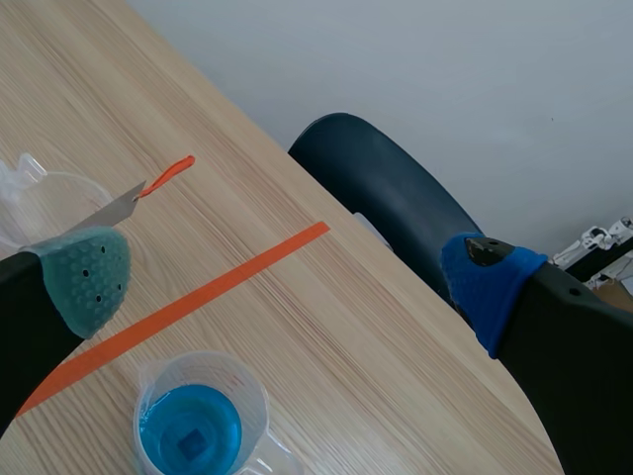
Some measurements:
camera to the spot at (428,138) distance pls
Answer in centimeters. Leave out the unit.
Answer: 133.4
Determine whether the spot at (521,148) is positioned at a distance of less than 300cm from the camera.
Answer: Yes.
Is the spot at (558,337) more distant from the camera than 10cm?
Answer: No.
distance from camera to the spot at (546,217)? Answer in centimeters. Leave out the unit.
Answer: 157.2
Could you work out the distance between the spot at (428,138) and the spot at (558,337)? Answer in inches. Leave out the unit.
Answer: 53.0
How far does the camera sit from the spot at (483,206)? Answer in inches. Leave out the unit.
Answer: 61.0
